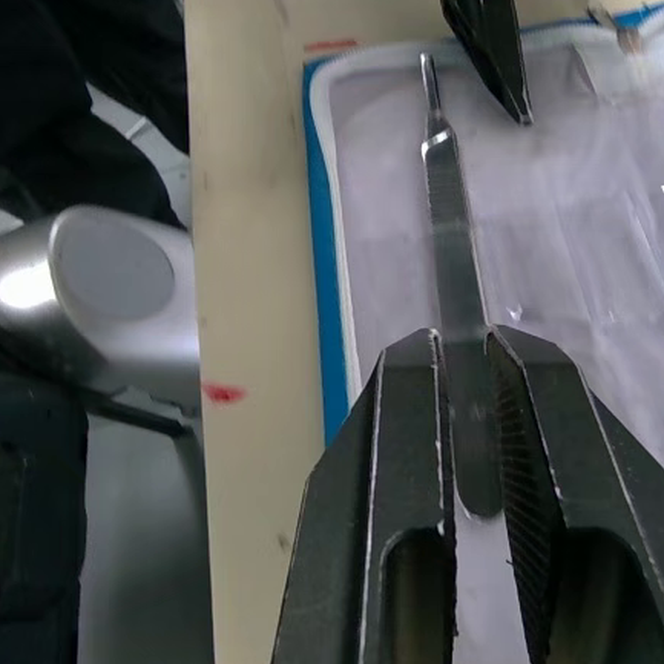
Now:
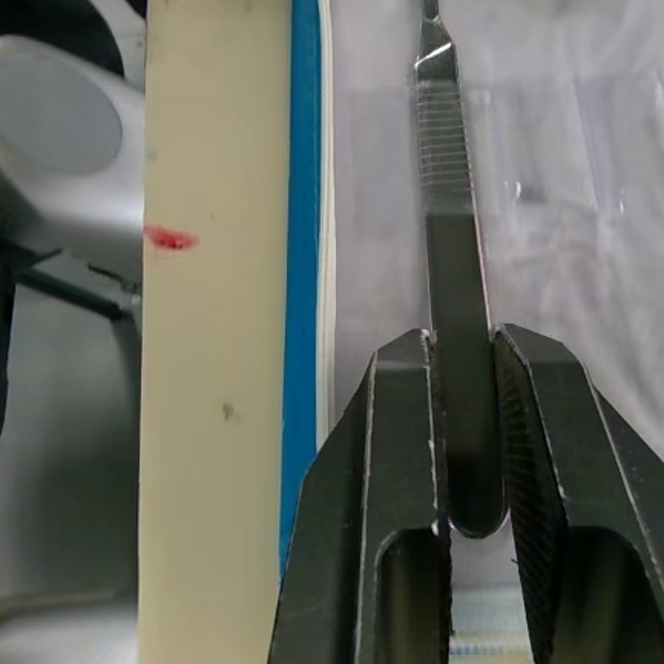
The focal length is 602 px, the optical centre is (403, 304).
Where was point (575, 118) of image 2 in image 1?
[560, 245]
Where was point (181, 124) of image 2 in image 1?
[226, 291]
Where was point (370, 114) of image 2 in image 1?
[382, 264]
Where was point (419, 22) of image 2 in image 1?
[416, 179]
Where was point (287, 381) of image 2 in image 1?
hidden
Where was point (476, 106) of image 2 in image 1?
[471, 246]
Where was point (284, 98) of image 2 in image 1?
[309, 258]
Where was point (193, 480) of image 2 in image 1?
[259, 607]
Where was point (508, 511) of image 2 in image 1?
on the gripper
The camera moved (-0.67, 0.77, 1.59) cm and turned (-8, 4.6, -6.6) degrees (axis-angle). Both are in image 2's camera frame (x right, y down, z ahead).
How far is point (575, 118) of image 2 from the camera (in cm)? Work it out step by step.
In image 1: (560, 245)
Lens distortion: small
Without the rotation = (560, 245) rotated by (8, -4.6, 6.6) degrees = (523, 176)
Disparity in y = 176 − 118 = 58 px
Pixels from centre = 176 − 304 = -128 px
Depth = (focal length × move down − pixels from centre × move ahead) ÷ disparity = (602 × 0.77 − (-128) × 1.59) ÷ 58 = (463.54 − (-203.52)) ÷ 58 = 667.06 ÷ 58 = 11.5 cm
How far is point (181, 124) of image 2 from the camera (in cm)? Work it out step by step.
In image 1: (226, 291)
Lens distortion: small
Without the rotation = (226, 291) rotated by (8, -4.6, 6.6) degrees = (177, 181)
Disparity in y = 181 − 124 = 57 px
Pixels from centre = 181 − 304 = -123 px
Depth = (focal length × move down − pixels from centre × move ahead) ÷ disparity = (602 × 0.77 − (-123) × 1.59) ÷ 57 = (463.54 − (-195.57)) ÷ 57 = 659.11 ÷ 57 = 11.6 cm
